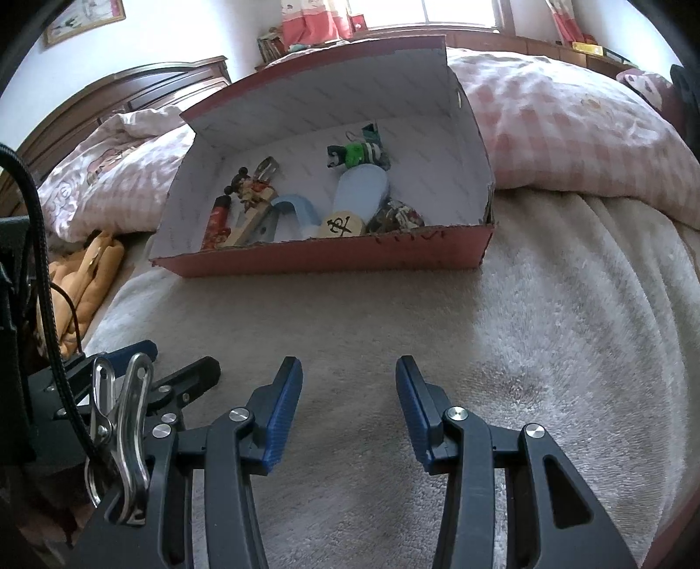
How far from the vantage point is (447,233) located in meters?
0.129

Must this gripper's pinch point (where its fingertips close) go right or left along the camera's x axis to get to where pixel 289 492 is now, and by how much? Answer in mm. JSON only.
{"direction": "left", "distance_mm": 30}

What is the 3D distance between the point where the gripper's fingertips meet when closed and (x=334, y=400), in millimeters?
20

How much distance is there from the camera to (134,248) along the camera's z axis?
1.207ft

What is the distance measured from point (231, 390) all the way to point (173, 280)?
17.0 centimetres

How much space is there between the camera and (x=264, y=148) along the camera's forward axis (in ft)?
0.863

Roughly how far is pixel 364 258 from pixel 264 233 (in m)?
0.101

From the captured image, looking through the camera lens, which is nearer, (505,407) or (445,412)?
(445,412)

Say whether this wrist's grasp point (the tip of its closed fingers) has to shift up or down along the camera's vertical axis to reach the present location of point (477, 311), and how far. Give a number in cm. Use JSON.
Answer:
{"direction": "up", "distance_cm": 2.7}

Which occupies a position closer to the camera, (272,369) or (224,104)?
(272,369)

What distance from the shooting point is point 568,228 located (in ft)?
0.511

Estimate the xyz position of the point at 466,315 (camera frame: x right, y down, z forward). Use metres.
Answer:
(0.067, 0.012, 0.144)

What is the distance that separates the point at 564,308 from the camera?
125 millimetres

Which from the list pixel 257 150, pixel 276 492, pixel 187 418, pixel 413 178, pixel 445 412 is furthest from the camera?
pixel 257 150

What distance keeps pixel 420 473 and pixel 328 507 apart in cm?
4.5

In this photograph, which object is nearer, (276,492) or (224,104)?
(276,492)

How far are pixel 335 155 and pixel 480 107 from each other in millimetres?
154

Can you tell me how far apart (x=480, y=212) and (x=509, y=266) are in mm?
43

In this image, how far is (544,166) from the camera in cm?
16.7

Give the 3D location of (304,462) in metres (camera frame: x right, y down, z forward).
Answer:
(-0.022, 0.082, 0.112)

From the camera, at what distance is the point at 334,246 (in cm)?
15.3

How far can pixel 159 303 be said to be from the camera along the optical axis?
22.7cm

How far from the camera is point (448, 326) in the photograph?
5.64 inches

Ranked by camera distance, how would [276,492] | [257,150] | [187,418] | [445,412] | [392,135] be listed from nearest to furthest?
[445,412] → [276,492] → [187,418] → [392,135] → [257,150]

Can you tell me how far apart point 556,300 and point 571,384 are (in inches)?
2.16

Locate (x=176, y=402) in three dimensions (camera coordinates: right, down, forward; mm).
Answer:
(-86, 54, 106)

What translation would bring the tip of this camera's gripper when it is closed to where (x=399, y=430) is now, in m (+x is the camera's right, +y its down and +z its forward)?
(0.022, 0.027, -0.016)
